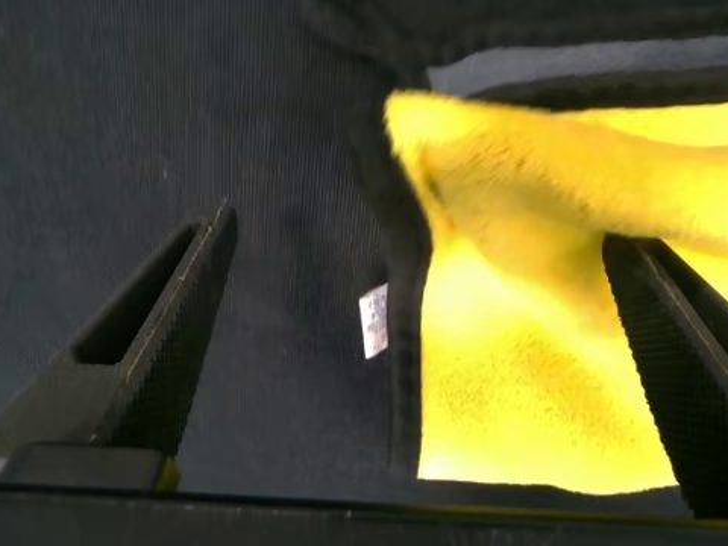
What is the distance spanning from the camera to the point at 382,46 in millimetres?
145

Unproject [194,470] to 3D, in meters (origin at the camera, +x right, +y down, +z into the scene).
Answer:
(-0.065, 0.076, 0.189)

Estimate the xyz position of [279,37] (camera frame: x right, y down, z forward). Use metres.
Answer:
(-0.025, -0.069, 0.144)

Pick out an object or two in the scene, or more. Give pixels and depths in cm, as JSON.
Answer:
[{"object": "small white tag", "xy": [373, 322], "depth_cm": 17.1}]

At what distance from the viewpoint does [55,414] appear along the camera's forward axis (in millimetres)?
68

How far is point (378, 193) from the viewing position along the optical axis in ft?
0.513

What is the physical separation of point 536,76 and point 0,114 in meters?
0.166

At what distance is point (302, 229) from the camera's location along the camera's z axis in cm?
16.2

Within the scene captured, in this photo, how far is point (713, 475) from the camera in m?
0.079

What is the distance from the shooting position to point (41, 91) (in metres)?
0.152

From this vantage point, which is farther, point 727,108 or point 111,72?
point 111,72

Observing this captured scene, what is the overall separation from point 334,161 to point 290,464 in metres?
0.114

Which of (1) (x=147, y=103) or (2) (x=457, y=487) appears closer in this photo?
(1) (x=147, y=103)

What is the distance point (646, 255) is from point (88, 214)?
16.5 centimetres

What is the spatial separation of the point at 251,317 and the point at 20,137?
93 mm

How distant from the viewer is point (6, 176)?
161 mm

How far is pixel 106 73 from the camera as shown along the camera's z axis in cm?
14.9
